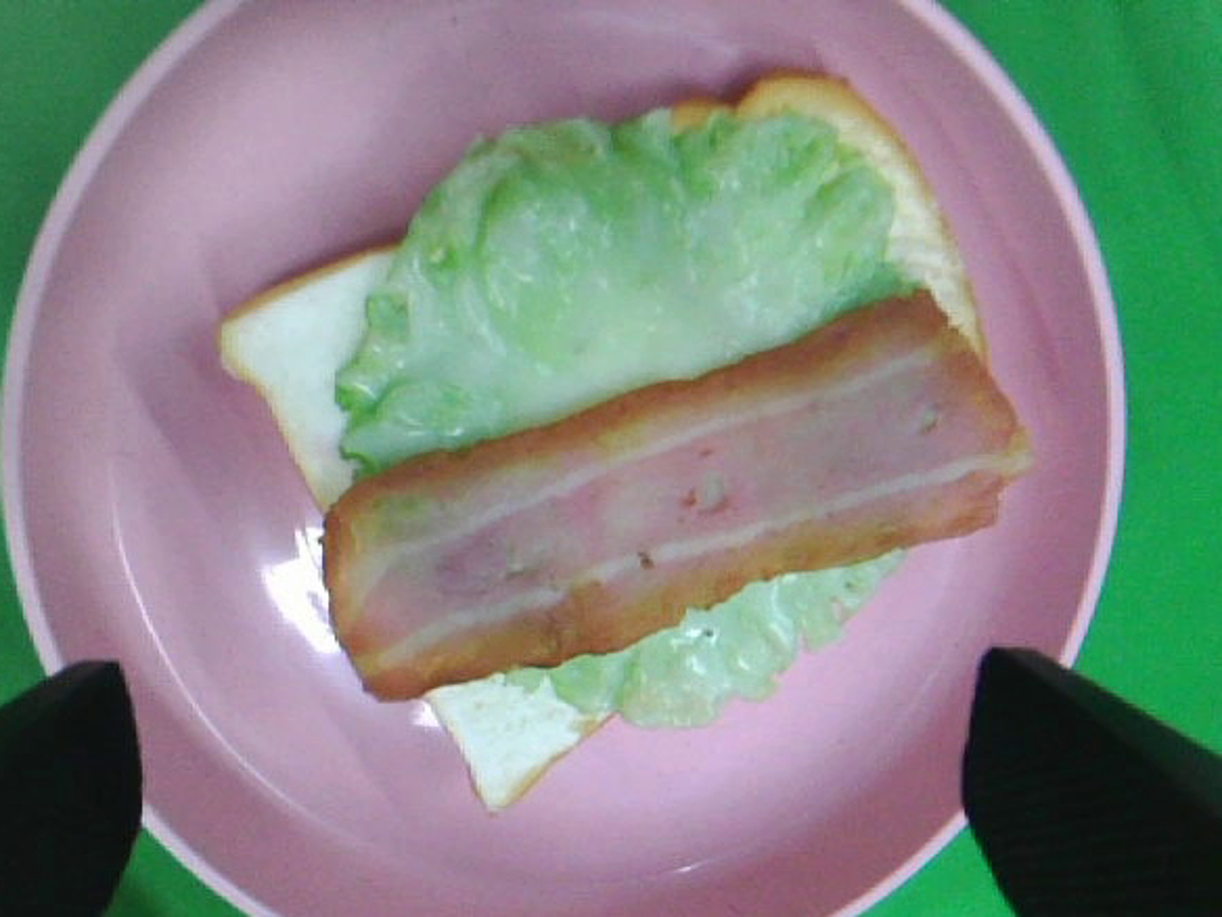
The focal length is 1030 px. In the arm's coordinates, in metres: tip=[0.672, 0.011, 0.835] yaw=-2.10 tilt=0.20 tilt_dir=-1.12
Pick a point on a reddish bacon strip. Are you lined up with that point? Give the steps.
Reddish bacon strip: pixel (563, 539)
Going straight down, the gripper lands at: (501, 553)
Error right in the picture: about 0.012 m
Error up in the picture: about 0.002 m
Picture right, in the arm's axes = (cos(yaw), sin(yaw)) = (cos(-2.10), sin(-2.10)) = (-0.505, -0.863)
Picture up, in the arm's axes = (-sin(yaw), cos(yaw)) = (0.863, -0.505)
Move = error right * picture right + error up * picture up = 0.012 * (-0.505, -0.863) + 0.002 * (0.863, -0.505) = (-0.004, -0.011) m
New position = tip + move = (0.672, 0.011) + (-0.004, -0.011) = (0.668, 0.000) m
Distance to move = sqrt((-0.004)^2 + (-0.011)^2) = 0.012 m
Lined up (within 0.02 m)? 0.012 < 0.02, so yes
